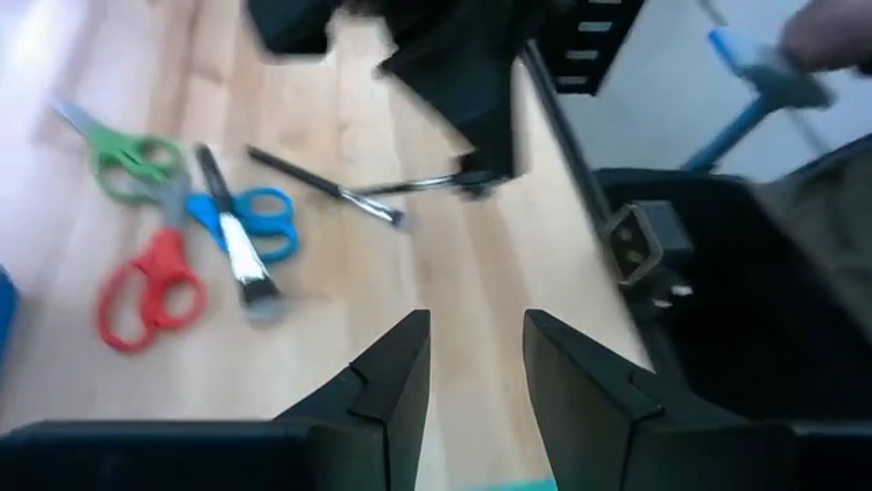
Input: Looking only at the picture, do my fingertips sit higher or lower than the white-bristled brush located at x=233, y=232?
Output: Lower.
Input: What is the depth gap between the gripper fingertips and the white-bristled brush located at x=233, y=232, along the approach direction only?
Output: 0.174 m.
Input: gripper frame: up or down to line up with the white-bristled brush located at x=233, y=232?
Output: Down.
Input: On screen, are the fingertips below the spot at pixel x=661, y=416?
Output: No.
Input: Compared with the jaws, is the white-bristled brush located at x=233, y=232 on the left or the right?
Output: Left.
